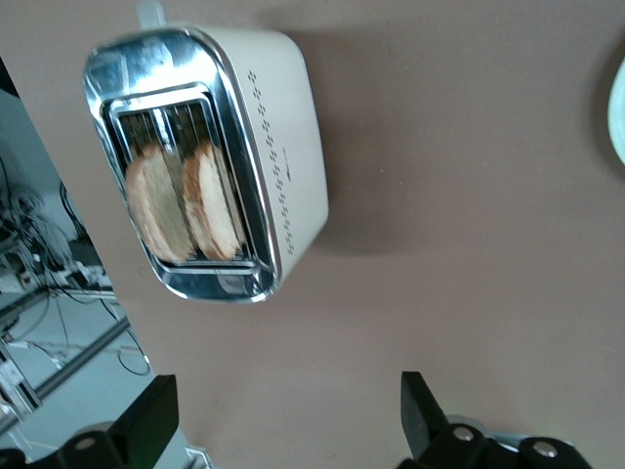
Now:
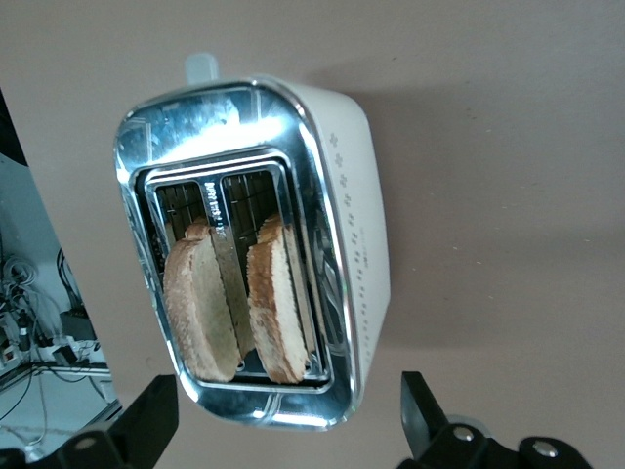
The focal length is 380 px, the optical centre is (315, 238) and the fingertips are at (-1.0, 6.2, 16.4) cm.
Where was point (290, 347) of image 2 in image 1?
[219, 234]
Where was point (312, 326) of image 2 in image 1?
[241, 222]
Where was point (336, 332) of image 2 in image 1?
[257, 226]
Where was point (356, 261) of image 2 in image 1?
[275, 174]
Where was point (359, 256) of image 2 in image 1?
[279, 170]
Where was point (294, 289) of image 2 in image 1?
[225, 194]
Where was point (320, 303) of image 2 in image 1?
[244, 204]
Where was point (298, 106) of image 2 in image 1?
[215, 50]
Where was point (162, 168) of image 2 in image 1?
[121, 100]
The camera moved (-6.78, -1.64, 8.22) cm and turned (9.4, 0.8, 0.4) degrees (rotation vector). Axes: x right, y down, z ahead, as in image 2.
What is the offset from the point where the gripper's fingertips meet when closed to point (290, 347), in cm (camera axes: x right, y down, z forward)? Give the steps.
In image 1: (219, 234)
Lens distortion: small
Corrected for the turn = (219, 234) rotated by (-9.4, -0.8, -0.4) degrees = (212, 298)
Disparity in x = 212 − 290 = -78 px
Pixels from centre = 212 − 315 = -103 px
Depth = (focal length × move right − pixels from centre × move ahead) ÷ disparity = (380 × (-6.78) − (-103) × 8.22) ÷ (-78) = (-2576.4 − (-846.66)) ÷ (-78) = -1729.74 ÷ (-78) = 22.2 cm
Right of the camera = (x − centre x) × depth ÷ focal length = (290 − 315) × 22.2 ÷ 380 = -1.5 cm
Down from the camera = (y − centre y) × depth ÷ focal length = (347 − 238) × 22.2 ÷ 380 = 6.4 cm
From the fingertips = (right, down, depth) − fingertips = (-1.5, 6.4, 22.2) − (-1.0, 6.2, 16.4) = (-0.5, 0.2, 5.8) cm
Between the fingers? no
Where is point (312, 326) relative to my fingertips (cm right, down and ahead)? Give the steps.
In image 1: (241, 222)
Lens distortion: small
Corrected for the turn = (241, 222) rotated by (-9.4, -0.8, -0.4) degrees = (235, 285)
Disparity in x = 235 − 312 = -77 px
Pixels from centre = 235 − 315 = -80 px
Depth = (focal length × move right − pixels from centre × move ahead) ÷ disparity = (380 × (-6.78) − (-80) × 8.22) ÷ (-77) = (-2576.4 − (-657.6)) ÷ (-77) = -1918.8 ÷ (-77) = 24.9 cm
Right of the camera = (x − centre x) × depth ÷ focal length = (312 − 315) × 24.9 ÷ 380 = -0.2 cm
Down from the camera = (y − centre y) × depth ÷ focal length = (326 − 238) × 24.9 ÷ 380 = 5.8 cm
From the fingertips = (right, down, depth) − fingertips = (-0.2, 5.8, 24.9) − (-1.0, 6.2, 16.4) = (0.8, -0.4, 8.5) cm
Between the fingers? no
